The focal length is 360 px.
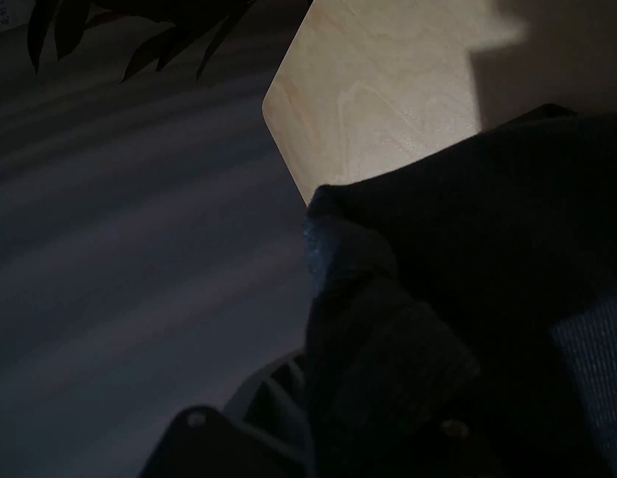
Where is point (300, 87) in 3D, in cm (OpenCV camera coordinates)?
(-0.8, -13.8, 32.4)

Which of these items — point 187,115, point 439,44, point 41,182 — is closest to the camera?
point 439,44

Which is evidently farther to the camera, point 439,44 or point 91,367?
point 91,367

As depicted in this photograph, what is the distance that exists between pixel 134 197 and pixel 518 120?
82.0 centimetres

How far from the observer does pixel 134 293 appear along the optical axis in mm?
774

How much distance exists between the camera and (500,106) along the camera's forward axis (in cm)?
17.8

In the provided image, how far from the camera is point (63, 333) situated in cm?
70.7

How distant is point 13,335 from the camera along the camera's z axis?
0.669 metres

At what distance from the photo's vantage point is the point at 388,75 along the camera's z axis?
0.234 meters

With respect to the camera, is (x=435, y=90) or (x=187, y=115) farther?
(x=187, y=115)

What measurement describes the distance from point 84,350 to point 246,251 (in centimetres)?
41.1

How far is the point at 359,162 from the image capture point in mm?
297

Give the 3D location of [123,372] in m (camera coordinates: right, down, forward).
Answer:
(-0.396, 0.283, 0.733)

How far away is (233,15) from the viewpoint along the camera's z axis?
0.803 metres

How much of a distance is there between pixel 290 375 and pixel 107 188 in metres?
0.844

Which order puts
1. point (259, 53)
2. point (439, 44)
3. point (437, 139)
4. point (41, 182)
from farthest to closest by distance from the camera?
point (259, 53) → point (41, 182) → point (437, 139) → point (439, 44)

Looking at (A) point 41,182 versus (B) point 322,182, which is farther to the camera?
(A) point 41,182

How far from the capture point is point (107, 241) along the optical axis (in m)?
0.775

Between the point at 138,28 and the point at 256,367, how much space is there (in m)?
0.922

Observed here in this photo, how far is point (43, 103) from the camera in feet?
2.553

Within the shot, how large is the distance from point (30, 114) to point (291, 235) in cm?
68.6

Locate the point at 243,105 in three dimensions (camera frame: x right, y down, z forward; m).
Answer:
(-0.174, -0.358, 0.955)

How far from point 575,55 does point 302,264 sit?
0.818 metres
